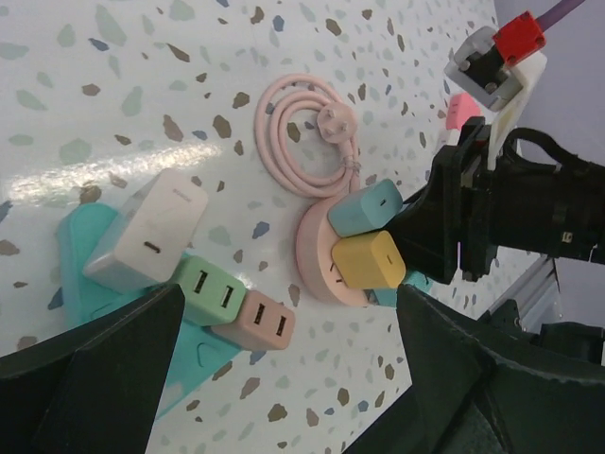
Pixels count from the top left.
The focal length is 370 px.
Compared with the pink plug seen at 260,323, does the white charger have more room between it and the photo's bottom edge?
Yes
Scanning the photo from right to left, which object comes up first: the pink plug seen at 260,323 or the teal power strip?
The pink plug
If the pink plug seen at 260,323 and the white charger are sorted by x with reverse=False, which ends up last, the pink plug seen at 260,323 or the white charger?
The pink plug
Putting the green plug seen at 208,288 and the teal power strip in a lunchbox without changing their sideways order in the image, on which side does the teal power strip end up: right or left?
Left
To centre the white charger, which direction would be counterproductive to pan, right or left?
Right
